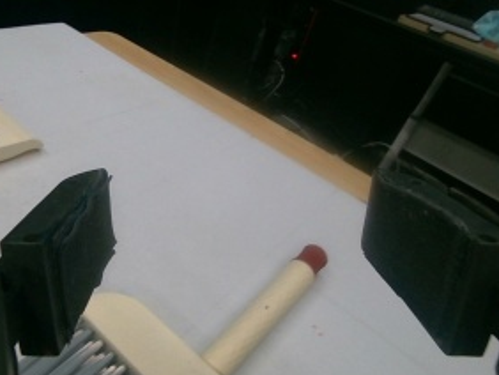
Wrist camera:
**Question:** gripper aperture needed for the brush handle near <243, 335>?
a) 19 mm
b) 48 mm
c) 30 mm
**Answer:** a) 19 mm

